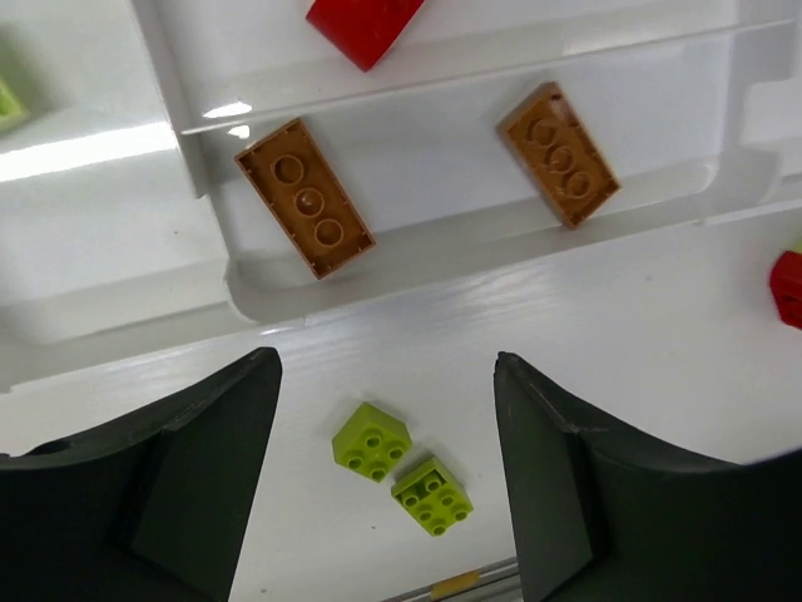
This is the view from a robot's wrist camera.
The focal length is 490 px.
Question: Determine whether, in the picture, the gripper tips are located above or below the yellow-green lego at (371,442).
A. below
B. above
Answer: B

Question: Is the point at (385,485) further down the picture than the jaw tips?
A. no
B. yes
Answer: B

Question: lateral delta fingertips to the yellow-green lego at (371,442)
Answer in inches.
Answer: 0.4 inches left.

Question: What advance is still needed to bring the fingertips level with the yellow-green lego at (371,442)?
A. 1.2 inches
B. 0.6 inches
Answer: A

